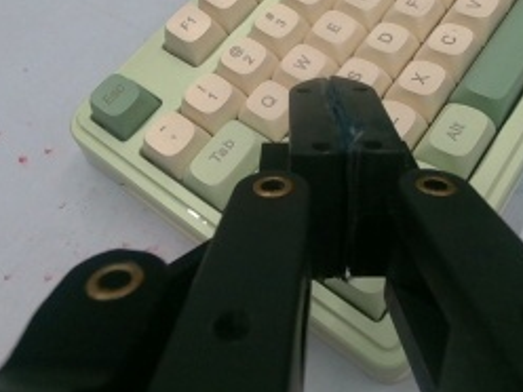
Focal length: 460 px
**The Ctrl key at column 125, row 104 is the target. Which way does the green space bar have to move in the image to reach it, right or left?**
left

**Is the width of the Ctrl key greater than 0.3 inches?**
yes

